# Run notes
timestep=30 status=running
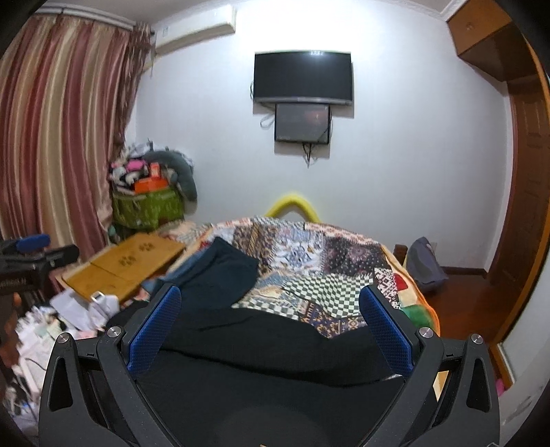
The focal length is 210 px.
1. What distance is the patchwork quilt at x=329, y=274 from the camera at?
0.665 m
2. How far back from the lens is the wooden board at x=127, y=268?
0.693 m
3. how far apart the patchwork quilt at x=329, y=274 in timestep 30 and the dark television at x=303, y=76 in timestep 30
1.375 m
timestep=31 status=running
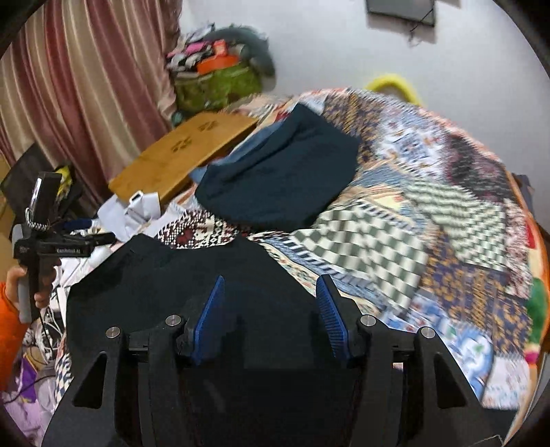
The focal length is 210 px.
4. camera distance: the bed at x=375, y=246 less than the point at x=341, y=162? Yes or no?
Yes
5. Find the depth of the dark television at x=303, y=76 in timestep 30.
1.240 m
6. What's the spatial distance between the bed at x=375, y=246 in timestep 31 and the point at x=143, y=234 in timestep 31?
0.366 m
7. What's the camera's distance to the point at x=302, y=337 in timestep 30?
0.376 m
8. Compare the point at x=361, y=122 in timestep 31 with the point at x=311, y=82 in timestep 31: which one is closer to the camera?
The point at x=361, y=122 in timestep 31
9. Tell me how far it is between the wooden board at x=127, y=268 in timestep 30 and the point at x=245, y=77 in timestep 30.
1.583 m
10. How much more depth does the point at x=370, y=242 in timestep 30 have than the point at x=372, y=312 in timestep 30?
0.732 m
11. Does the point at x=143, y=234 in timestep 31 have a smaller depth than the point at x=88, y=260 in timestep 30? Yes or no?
Yes
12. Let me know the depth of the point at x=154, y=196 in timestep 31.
0.468 m
